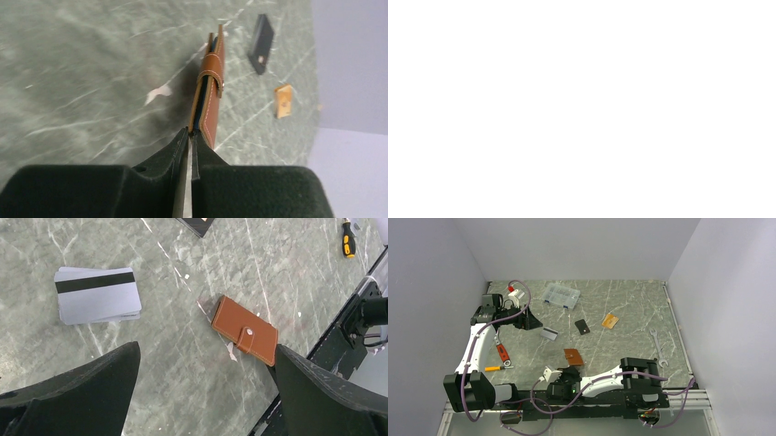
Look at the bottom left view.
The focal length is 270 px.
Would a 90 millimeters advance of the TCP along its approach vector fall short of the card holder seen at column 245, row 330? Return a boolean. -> True
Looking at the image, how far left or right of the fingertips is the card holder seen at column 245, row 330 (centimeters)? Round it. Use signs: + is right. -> +4
